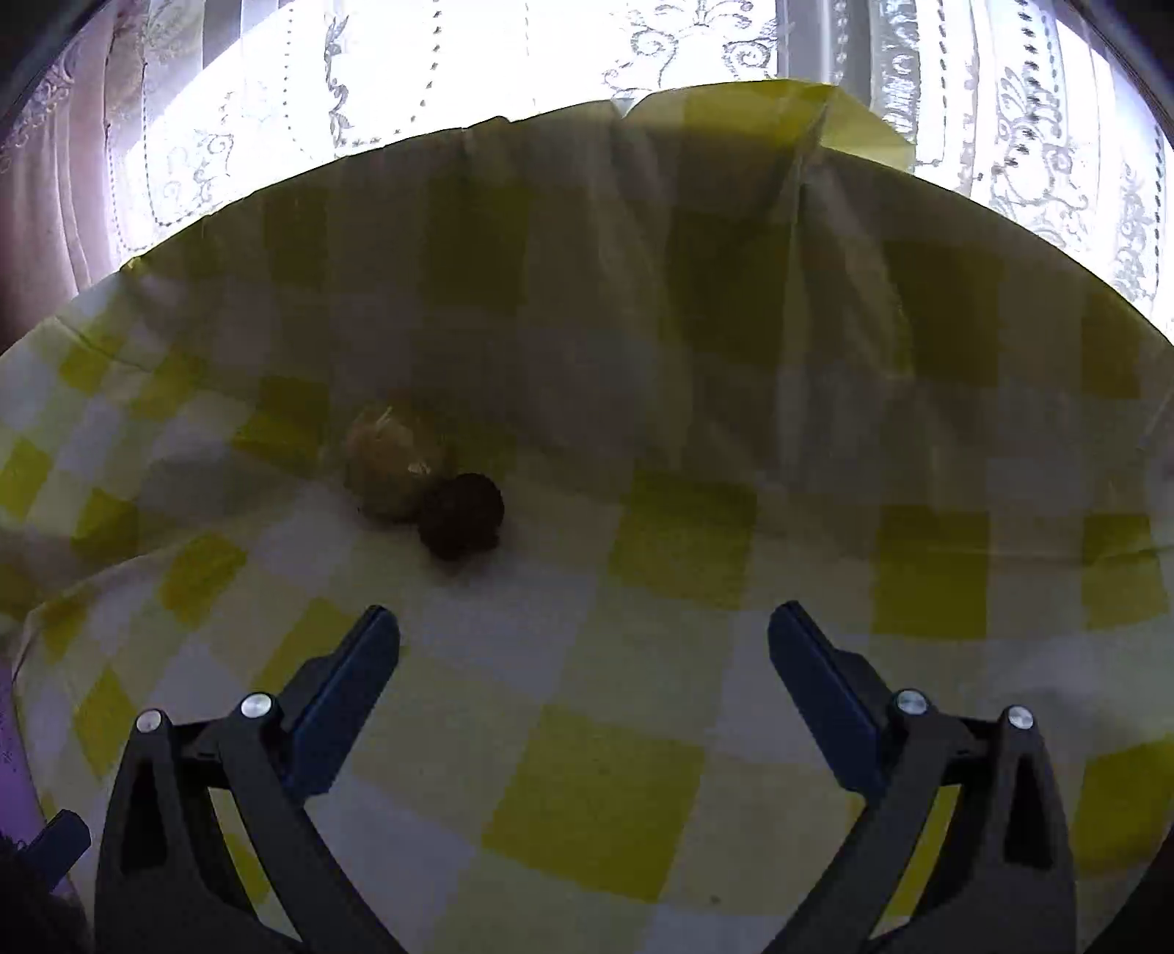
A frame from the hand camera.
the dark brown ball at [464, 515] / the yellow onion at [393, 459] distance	2 inches.
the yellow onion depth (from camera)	8 inches.
